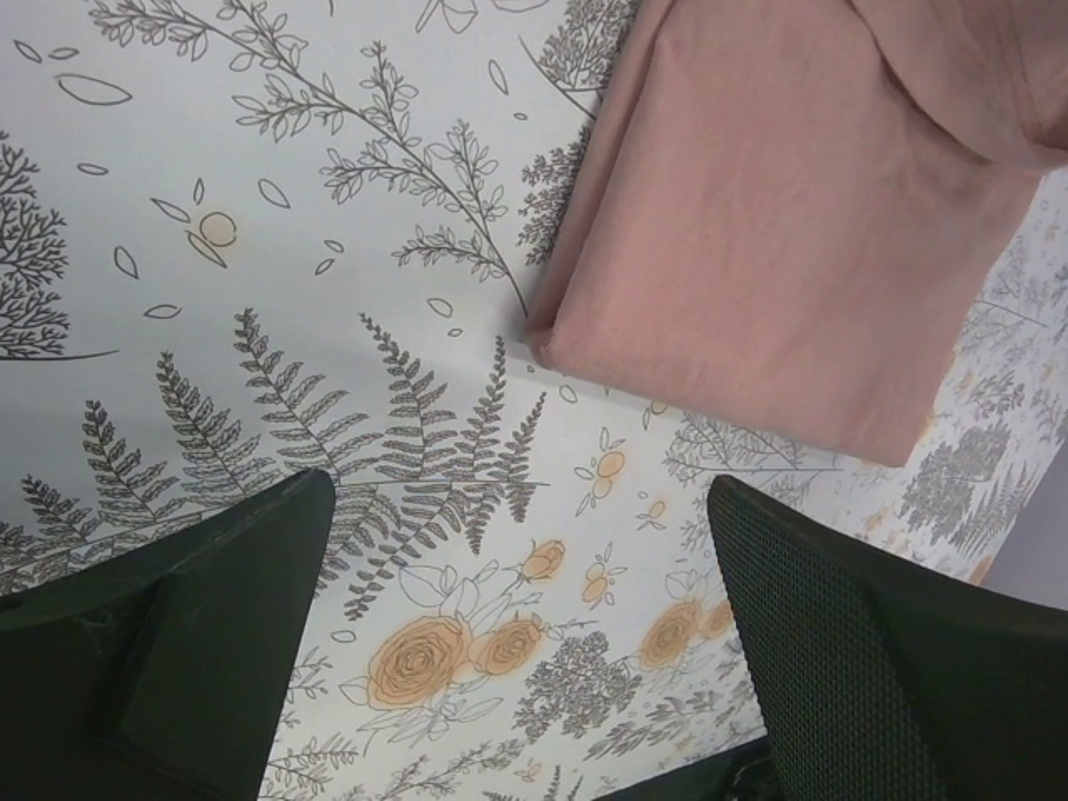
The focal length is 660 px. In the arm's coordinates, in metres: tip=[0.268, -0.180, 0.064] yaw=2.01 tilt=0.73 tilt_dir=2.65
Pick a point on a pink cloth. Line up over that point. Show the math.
Pink cloth: pixel (810, 176)
Where the gripper would land: (413, 405)
Gap right in the image ≈ 0.140 m
Gap up in the image ≈ 0.054 m
Image right, in the arm's axes = (cos(yaw), sin(yaw)) = (cos(2.01), sin(2.01)) = (-0.425, 0.905)
Image up, in the arm's axes = (-sin(yaw), cos(yaw)) = (-0.905, -0.425)
Move = gap right × image right + gap up × image up = 0.140 × (-0.425, 0.905) + 0.054 × (-0.905, -0.425) = (-0.108, 0.104) m
New position = tip + move = (0.268, -0.180) + (-0.108, 0.104) = (0.160, -0.076) m
Length of the move = √((-0.108)² + 0.104²) = 0.150 m
Lined up already (within 0.02 m)? 0.150 ≥ 0.02, so no
